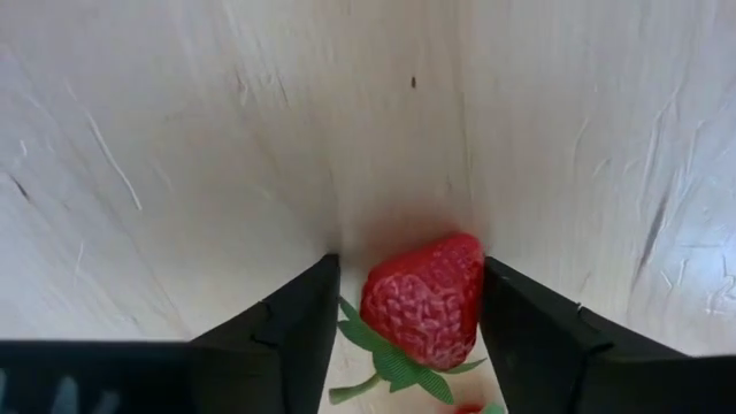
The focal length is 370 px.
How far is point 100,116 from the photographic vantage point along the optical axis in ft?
0.262

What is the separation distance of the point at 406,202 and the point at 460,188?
14 millimetres

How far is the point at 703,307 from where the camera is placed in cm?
11.6

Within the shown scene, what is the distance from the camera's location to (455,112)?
0.272 feet

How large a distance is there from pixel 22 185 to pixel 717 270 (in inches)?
7.37

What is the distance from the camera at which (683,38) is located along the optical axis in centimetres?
7.6

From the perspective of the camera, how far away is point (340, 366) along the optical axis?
12.1 centimetres

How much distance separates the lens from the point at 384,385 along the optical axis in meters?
0.131

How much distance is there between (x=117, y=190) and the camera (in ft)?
0.290

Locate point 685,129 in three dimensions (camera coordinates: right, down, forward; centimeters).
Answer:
(7.3, -1.9, 8.6)

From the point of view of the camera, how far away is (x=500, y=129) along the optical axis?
3.37 inches

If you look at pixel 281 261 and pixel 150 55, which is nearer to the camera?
pixel 150 55

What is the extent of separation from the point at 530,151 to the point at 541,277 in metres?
0.039

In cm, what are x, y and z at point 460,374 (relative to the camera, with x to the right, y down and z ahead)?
(3.1, 5.7, 12.9)

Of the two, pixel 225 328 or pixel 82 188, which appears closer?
pixel 225 328

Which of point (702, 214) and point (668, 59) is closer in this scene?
point (668, 59)

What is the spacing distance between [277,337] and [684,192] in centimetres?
10.5

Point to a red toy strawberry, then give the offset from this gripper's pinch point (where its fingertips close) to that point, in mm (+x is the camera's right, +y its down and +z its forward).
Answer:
(424, 309), offset (3, 6, -16)
